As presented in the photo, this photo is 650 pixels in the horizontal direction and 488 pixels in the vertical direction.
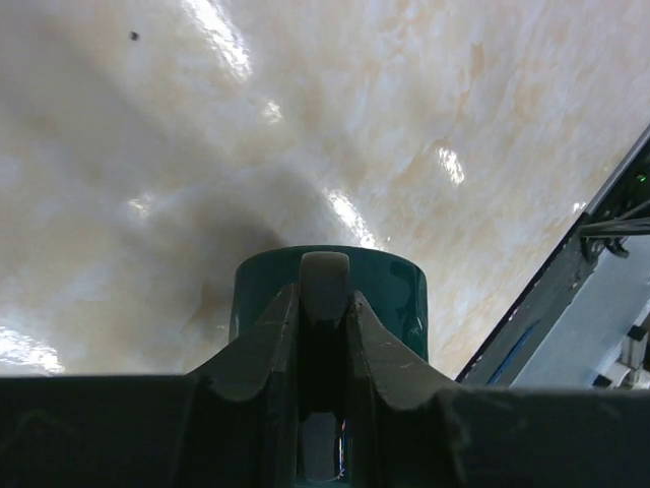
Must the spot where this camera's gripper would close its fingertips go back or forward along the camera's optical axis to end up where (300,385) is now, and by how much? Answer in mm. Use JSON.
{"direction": "back", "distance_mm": 35}

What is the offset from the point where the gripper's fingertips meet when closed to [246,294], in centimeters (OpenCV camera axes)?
(-3.0, 0.1, 2.6)

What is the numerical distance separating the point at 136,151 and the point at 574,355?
716 millimetres

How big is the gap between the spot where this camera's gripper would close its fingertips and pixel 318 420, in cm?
4.4

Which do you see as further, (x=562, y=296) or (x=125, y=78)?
(x=562, y=296)

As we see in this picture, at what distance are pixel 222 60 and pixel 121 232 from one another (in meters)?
0.079

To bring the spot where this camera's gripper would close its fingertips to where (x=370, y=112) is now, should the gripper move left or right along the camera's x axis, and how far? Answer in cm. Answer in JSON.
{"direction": "right", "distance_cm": 2.5}

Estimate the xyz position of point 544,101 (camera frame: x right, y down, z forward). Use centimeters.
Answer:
(16.8, -10.9, 33.5)

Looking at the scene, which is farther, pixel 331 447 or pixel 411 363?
pixel 331 447

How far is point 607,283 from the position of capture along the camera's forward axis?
24.93 inches

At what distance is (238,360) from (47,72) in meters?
0.117

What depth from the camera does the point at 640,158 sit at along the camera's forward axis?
509 mm

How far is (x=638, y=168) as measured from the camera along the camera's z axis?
1.677 ft

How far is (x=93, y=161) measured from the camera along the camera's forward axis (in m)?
0.156

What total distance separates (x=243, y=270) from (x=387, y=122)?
0.120m

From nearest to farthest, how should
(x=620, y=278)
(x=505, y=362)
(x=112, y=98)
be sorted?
(x=112, y=98) < (x=505, y=362) < (x=620, y=278)

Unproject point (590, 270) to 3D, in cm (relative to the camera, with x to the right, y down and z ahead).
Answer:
(33.6, 3.4, 55.5)

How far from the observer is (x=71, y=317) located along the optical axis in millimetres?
173

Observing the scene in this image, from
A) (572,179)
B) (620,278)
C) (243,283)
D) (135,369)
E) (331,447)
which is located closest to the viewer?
(331,447)

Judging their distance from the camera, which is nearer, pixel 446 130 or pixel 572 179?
pixel 446 130

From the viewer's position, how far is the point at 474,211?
1.100 feet

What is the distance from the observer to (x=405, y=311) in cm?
17.3

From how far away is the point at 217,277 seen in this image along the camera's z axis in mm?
210

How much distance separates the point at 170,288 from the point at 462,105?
0.205 meters

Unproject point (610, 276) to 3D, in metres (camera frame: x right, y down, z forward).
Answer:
(0.412, 0.046, 0.631)

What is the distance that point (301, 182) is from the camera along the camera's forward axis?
0.219 m

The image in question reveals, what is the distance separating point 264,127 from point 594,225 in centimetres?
43.1
